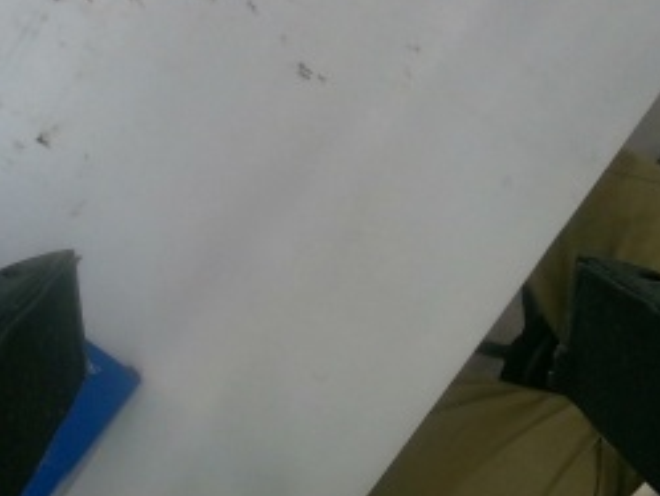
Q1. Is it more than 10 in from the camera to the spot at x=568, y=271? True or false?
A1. true

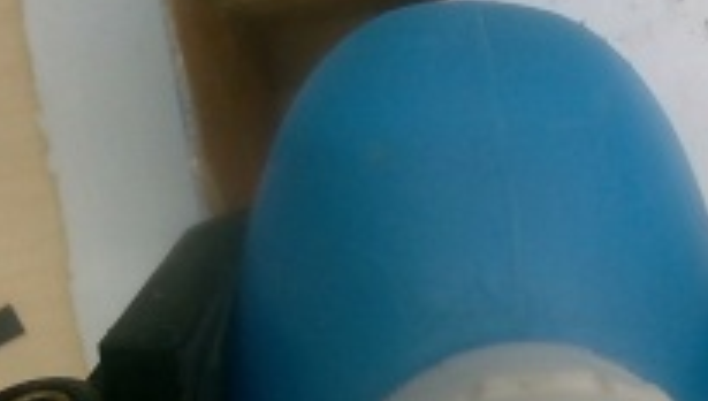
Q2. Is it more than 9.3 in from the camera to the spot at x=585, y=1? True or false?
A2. true

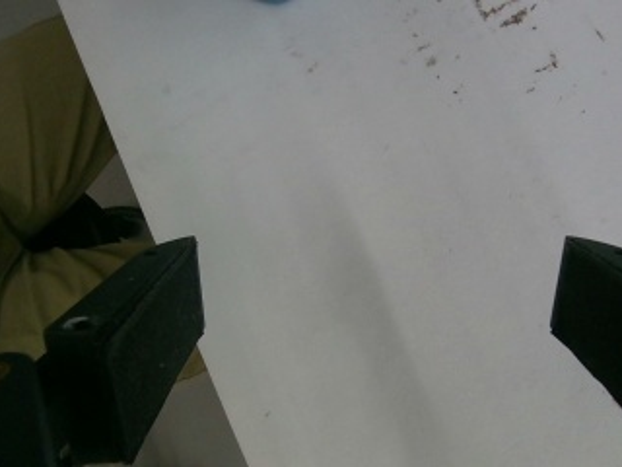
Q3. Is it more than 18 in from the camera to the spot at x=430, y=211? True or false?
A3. false

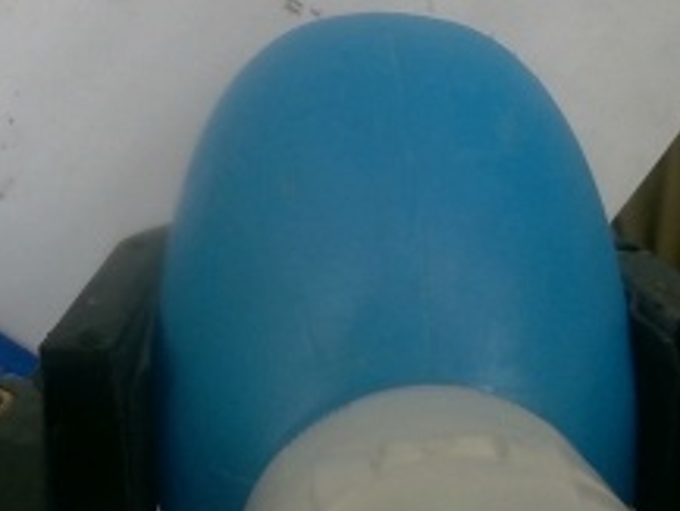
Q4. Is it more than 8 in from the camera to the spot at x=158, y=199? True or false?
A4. true

